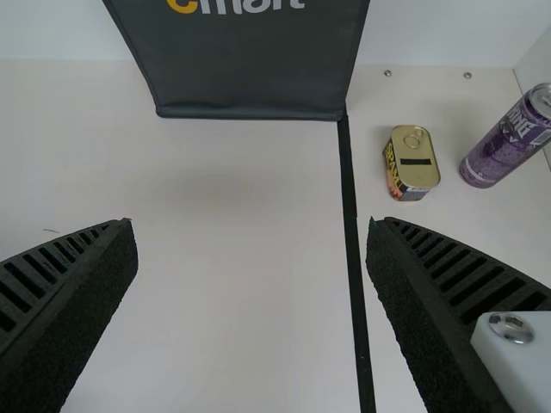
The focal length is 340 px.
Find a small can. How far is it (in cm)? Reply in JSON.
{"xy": [410, 159], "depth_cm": 46.2}
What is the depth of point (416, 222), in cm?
46.9
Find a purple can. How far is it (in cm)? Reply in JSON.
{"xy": [521, 133], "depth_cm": 39.2}
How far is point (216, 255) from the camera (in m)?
0.44
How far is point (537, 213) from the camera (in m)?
0.48
